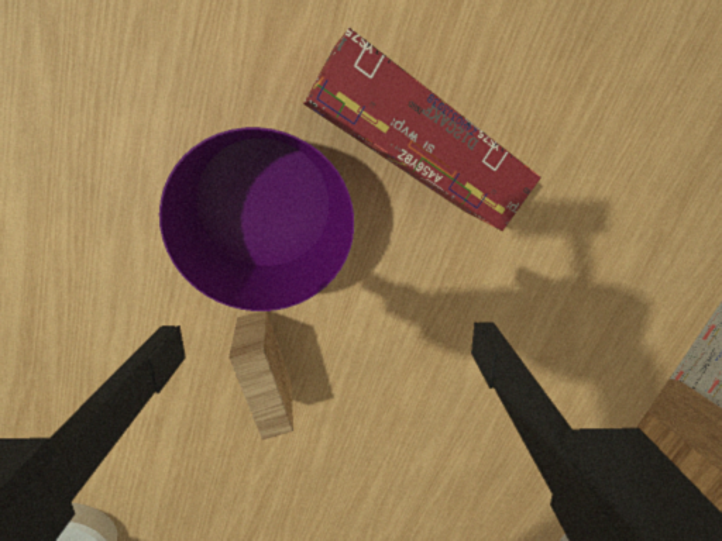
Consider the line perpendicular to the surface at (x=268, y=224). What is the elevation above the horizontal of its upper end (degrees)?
Roughly 90 deg.

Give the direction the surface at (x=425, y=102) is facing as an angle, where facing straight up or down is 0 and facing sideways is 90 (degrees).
Roughly 0 deg.

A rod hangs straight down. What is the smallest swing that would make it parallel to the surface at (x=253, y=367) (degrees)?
Roughly 90 deg.

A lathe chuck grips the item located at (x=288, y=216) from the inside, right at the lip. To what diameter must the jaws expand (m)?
Roughly 0.109 meters.

